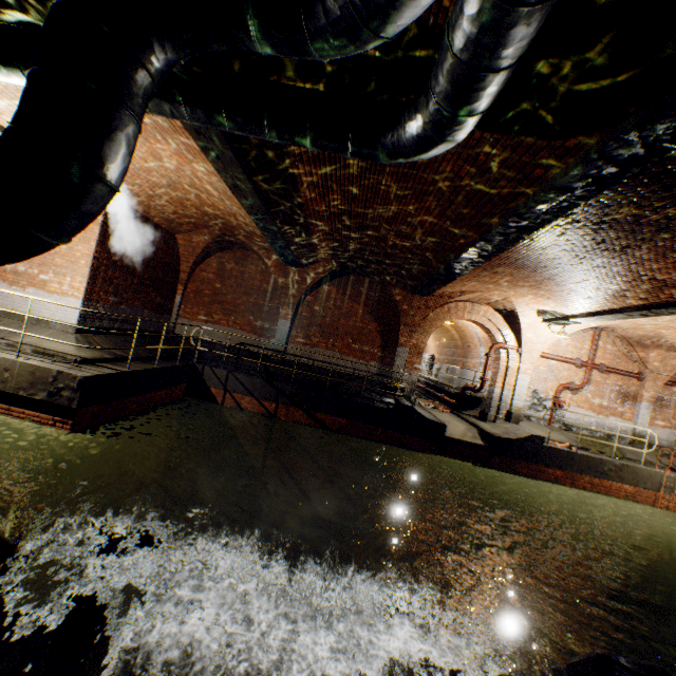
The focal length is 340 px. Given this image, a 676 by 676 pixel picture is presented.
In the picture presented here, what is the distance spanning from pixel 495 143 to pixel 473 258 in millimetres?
3515

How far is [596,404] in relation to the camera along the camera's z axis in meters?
13.8

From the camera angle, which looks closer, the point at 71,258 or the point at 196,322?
the point at 71,258

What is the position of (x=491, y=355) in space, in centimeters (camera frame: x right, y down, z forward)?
(622, 71, 1369)

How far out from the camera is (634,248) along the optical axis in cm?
637

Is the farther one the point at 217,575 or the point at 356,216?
the point at 217,575

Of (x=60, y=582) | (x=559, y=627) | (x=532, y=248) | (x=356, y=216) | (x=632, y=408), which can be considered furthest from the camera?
(x=632, y=408)

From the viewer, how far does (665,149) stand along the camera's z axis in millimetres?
3240

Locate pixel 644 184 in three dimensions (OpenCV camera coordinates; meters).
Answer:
(3.82, -1.91, 4.21)

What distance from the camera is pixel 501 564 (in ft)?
37.5

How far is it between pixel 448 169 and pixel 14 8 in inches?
225

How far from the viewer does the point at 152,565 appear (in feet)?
29.0

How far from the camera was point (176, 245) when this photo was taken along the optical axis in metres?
13.3

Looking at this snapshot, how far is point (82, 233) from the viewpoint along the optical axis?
930 centimetres

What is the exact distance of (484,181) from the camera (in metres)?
4.95

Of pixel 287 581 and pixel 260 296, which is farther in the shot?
pixel 260 296

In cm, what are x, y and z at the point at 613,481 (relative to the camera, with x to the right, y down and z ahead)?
(936, 487, 1150)

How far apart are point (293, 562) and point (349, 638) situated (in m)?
2.57

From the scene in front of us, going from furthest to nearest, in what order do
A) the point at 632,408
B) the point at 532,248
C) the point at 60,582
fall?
the point at 632,408, the point at 532,248, the point at 60,582

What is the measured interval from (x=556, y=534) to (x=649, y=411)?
6.63 meters

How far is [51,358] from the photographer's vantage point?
766 centimetres

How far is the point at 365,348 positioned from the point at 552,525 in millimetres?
8978

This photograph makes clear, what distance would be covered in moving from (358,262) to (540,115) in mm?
8607
